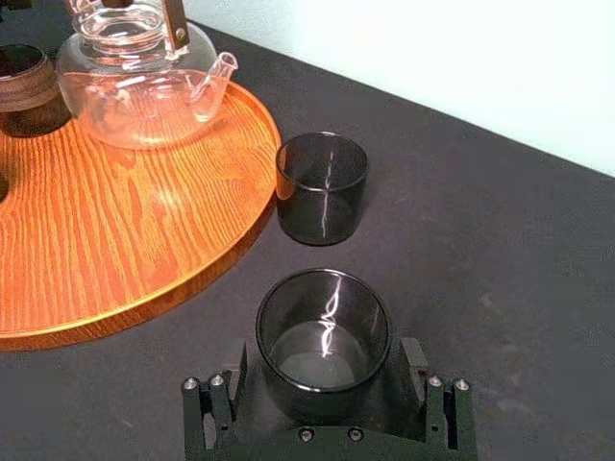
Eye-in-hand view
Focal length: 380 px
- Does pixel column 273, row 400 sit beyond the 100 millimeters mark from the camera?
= Yes
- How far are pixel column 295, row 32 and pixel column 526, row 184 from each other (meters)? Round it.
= 0.33
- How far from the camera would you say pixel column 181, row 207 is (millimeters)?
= 303
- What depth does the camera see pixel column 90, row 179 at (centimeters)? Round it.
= 32
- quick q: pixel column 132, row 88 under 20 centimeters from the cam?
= No
